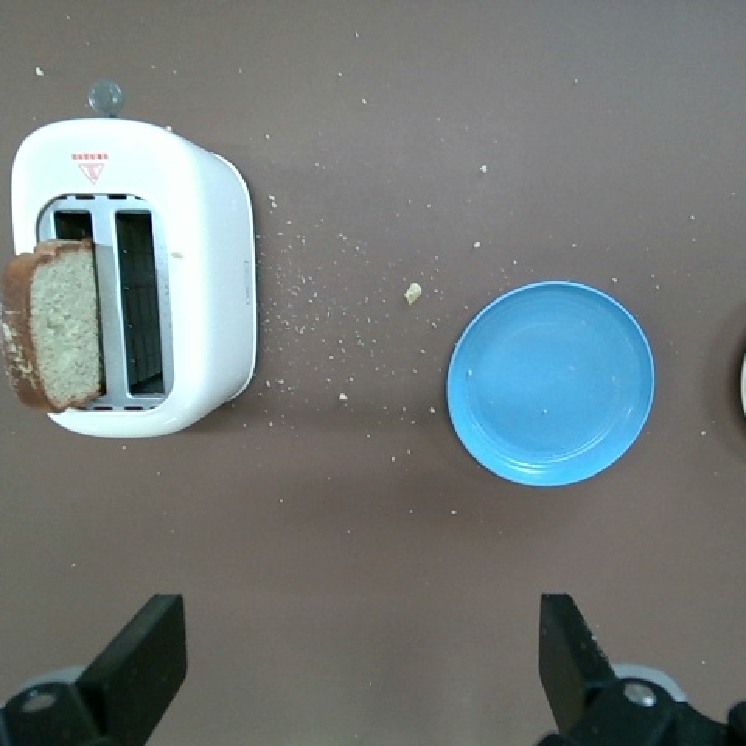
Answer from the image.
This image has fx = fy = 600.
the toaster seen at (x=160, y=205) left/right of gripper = left
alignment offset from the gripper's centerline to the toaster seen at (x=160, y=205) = 0.154 meters to the left, 0.158 meters up
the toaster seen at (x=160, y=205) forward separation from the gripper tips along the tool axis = 0.255 meters
